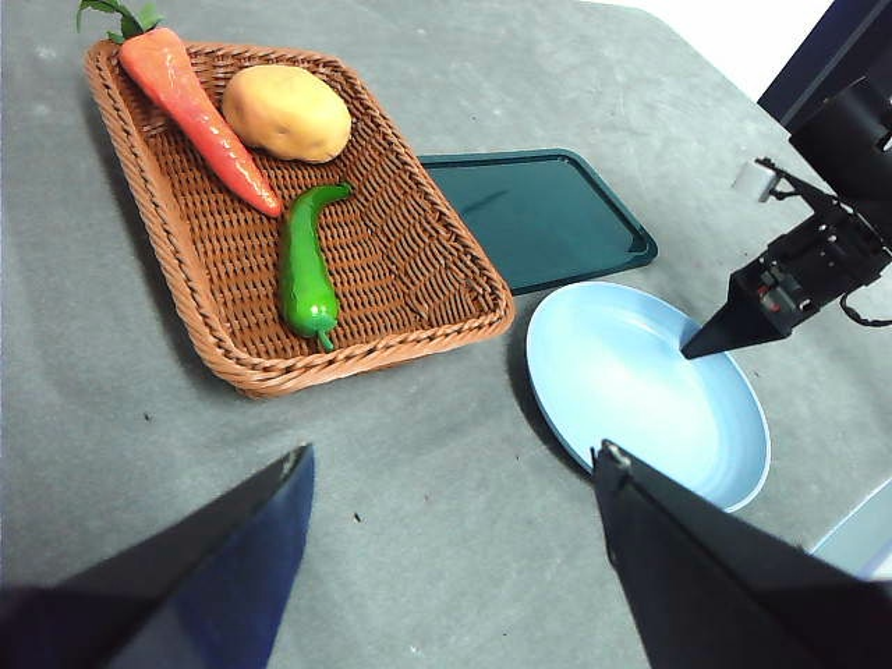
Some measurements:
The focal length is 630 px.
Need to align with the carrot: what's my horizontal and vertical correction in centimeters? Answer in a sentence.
It needs 16.7 cm to the left and 6.8 cm up.
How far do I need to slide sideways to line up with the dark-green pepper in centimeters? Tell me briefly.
9.3 cm to the left, approximately.
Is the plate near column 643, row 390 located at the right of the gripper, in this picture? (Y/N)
Y
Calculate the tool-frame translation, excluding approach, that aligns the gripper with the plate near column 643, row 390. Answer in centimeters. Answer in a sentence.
To line the gripper up with the plate near column 643, row 390 in its own frame, it should move 14.4 cm to the right and 13.9 cm down.
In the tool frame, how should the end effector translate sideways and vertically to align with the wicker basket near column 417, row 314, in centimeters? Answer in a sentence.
The in-plane displacement from the gripper axis to the wicker basket near column 417, row 314 amounts to 2.7 cm to the left and 6.7 cm down.
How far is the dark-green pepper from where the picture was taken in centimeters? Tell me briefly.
38.5 cm from the camera.
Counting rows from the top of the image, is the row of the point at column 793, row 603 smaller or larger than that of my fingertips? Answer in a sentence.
The row number is larger for the point at column 793, row 603.
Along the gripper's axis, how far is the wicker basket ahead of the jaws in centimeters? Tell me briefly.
Roughly 29.9 cm.
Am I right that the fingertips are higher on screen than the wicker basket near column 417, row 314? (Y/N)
N.
